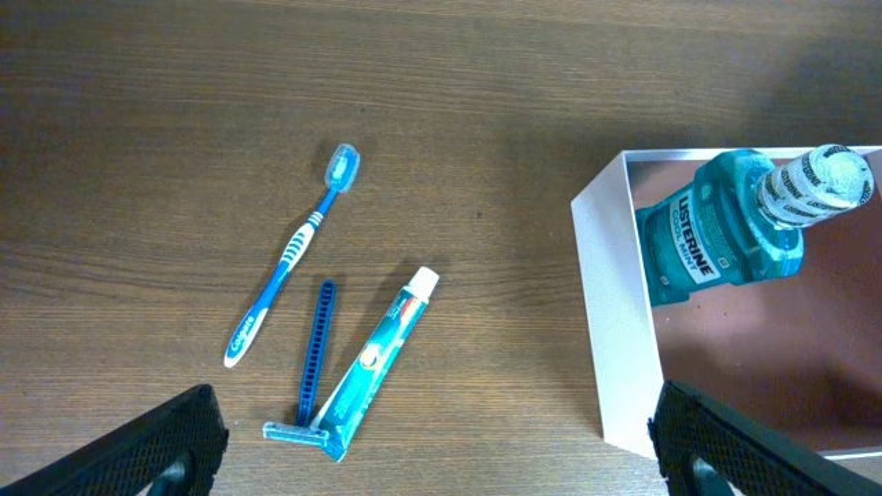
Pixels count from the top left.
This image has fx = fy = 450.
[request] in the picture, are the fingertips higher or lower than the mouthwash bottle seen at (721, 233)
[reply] The fingertips are lower in the picture.
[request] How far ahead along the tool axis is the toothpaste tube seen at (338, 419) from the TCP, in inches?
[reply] 6.0 inches or so.
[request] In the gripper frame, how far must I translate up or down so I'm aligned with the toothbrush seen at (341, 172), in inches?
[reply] The TCP, moving up or down in the gripper frame to center on the toothbrush seen at (341, 172), needs to go 1.1 inches down.
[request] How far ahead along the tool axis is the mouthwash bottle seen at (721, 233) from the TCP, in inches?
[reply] 6.1 inches or so.
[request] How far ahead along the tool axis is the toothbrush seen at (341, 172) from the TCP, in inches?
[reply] 10.5 inches or so.
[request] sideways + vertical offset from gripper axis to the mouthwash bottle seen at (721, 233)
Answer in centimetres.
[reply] It's 15.6 centimetres to the right and 2.9 centimetres down in the gripper's frame.
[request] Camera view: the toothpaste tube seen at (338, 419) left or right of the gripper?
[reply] For the toothpaste tube seen at (338, 419), it's left.
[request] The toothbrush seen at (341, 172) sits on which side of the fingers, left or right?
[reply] Should be left.
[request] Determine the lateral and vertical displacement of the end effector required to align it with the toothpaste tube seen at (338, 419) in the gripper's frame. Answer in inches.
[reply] The sideways and vertical offset from the gripper's axis to the toothpaste tube seen at (338, 419) is 2.8 inches to the left and 6.6 inches down.
